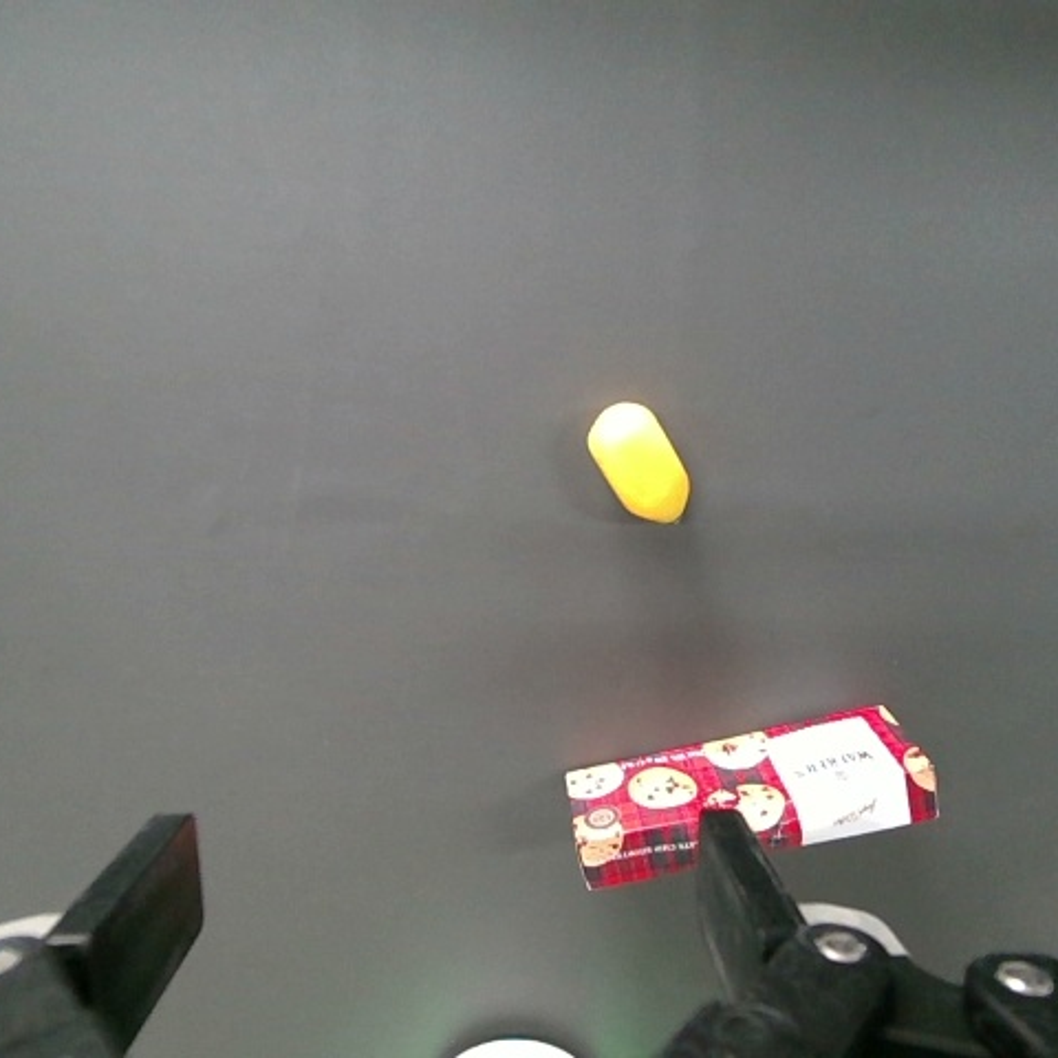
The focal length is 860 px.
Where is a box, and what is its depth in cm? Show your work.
Location: (834, 776)
Edge pixels: (574, 830), (926, 757)
Apparent size = √((926 − 574)² + (830 − 757)²) = 359 px
Real size ≈ 26.2 cm
Distance = focal length × real size / apparent size = 860 × 26.2 / 359 = 62.8 cm
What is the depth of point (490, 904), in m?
0.66
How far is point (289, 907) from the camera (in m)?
0.66
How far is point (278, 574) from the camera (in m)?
0.59
